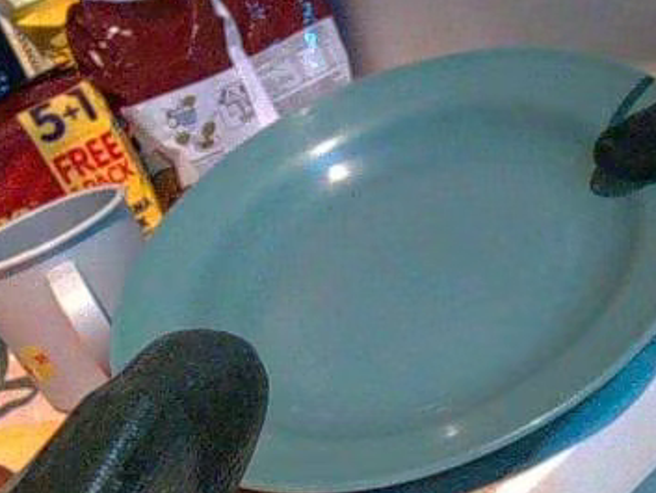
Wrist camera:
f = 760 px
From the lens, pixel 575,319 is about 23.1 cm away.
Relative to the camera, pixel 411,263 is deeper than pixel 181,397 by 21.3 cm.
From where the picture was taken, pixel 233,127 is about 50.6 cm away.
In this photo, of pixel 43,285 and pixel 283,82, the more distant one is pixel 283,82.
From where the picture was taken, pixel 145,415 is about 7.4 cm away.
